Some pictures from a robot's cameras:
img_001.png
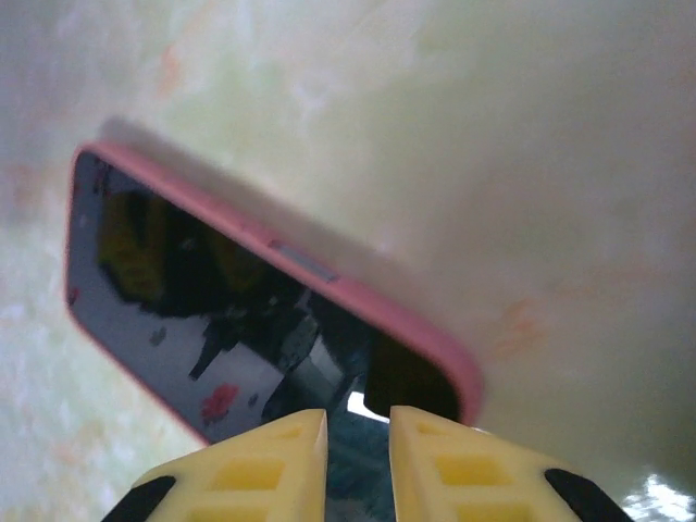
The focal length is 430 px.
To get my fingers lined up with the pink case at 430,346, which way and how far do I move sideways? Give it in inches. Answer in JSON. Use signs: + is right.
{"right_in": 0.6}

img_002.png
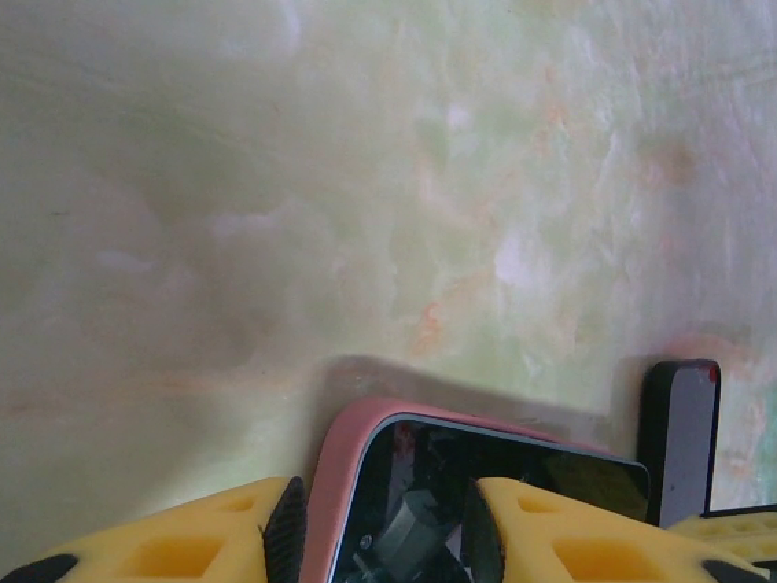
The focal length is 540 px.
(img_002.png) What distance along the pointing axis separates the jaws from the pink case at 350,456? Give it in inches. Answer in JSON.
{"answer_in": 0.5}

